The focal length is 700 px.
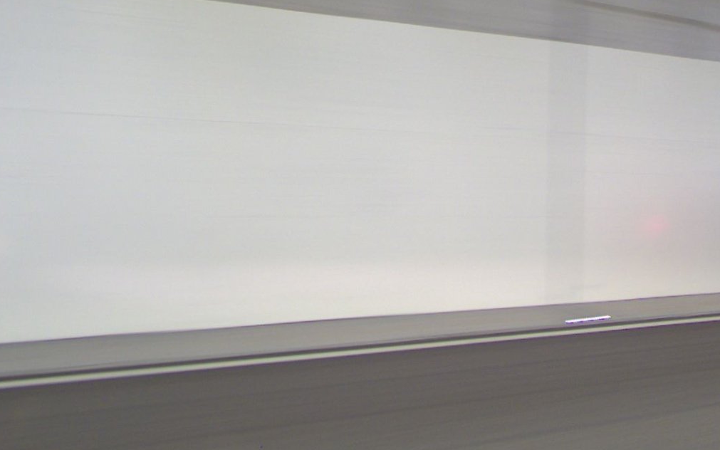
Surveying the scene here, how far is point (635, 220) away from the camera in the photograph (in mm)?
8546

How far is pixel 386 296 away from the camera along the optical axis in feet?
24.5

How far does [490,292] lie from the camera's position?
25.9ft

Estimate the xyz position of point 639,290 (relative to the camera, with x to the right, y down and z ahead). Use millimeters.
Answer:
(3550, 811, 8627)

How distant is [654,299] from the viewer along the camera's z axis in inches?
338

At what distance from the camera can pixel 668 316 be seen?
751 cm

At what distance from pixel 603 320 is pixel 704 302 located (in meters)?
1.84

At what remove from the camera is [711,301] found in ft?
27.5

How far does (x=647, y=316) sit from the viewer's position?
751cm

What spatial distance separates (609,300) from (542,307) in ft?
3.47

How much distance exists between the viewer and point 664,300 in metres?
8.62

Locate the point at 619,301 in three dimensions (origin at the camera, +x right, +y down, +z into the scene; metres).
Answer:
(3.22, 0.91, 8.44)

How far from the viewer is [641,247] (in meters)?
8.58

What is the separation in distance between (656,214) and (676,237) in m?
0.47

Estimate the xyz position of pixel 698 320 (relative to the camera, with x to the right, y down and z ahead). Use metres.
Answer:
(3.73, 1.02, 7.43)
